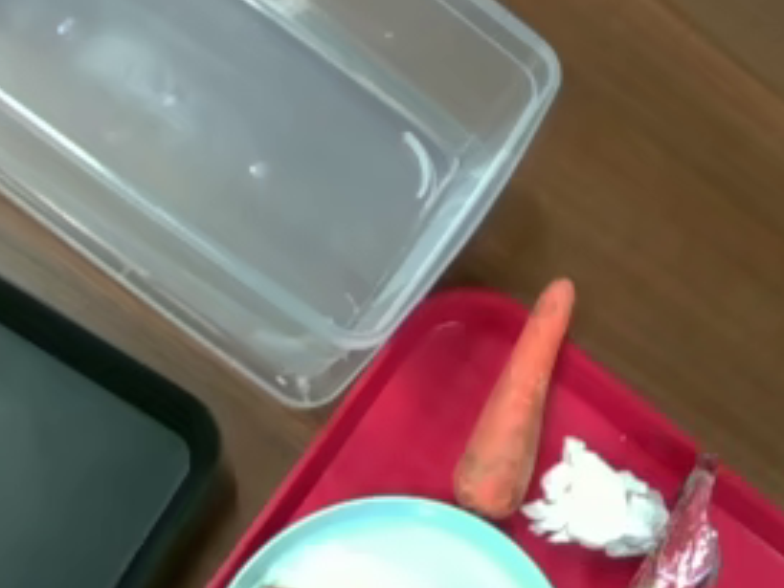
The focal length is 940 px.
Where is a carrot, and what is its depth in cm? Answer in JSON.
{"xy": [492, 474], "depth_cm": 45.1}
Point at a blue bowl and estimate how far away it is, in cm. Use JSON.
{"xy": [460, 560], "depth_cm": 45.2}
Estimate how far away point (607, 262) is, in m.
0.55
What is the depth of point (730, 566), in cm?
51.2
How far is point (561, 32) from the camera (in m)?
0.58
